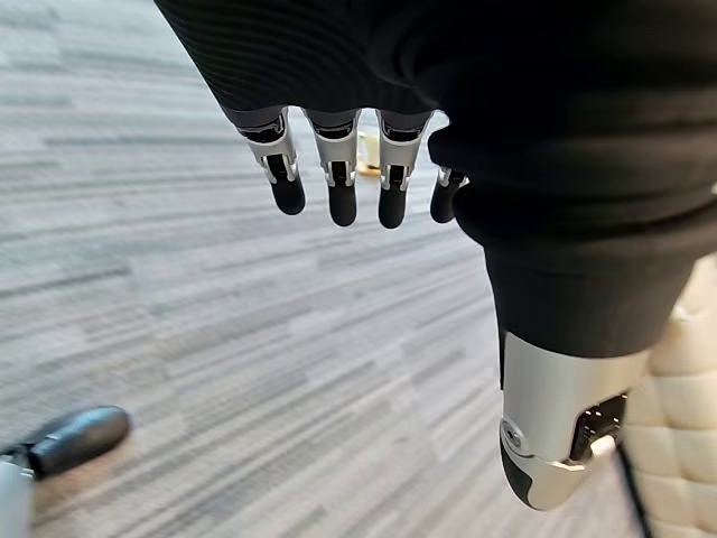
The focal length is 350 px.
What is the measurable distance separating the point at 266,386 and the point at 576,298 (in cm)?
63.3

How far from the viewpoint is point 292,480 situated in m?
0.622

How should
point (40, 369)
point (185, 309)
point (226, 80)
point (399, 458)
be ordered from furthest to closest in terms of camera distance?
point (399, 458) > point (185, 309) > point (40, 369) > point (226, 80)

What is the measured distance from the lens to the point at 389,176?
0.168m

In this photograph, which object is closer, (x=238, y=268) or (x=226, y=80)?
(x=226, y=80)

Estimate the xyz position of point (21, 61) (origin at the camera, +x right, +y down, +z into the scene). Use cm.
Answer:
(-50.7, -33.1, 49.7)

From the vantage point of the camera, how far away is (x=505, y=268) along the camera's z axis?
61 millimetres

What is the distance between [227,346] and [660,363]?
1.290m

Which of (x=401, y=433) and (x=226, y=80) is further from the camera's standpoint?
(x=401, y=433)

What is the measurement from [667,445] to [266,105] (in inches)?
62.29

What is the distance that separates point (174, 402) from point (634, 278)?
24.29 inches

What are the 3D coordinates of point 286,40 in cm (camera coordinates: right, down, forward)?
(-1.6, -4.7, 6.7)

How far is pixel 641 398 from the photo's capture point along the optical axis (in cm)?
118.6

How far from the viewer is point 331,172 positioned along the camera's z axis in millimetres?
163

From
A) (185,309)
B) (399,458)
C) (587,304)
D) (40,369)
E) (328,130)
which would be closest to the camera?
(587,304)

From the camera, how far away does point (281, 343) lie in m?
0.657

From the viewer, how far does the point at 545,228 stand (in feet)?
0.167

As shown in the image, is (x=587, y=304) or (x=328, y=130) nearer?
(x=587, y=304)

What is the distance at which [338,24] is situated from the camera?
61 mm

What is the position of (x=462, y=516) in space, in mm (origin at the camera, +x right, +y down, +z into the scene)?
(226, 553, 850)

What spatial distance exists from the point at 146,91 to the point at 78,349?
0.433 m

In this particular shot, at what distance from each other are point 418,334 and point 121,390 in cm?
61.0

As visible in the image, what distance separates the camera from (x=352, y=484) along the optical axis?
2.267 feet
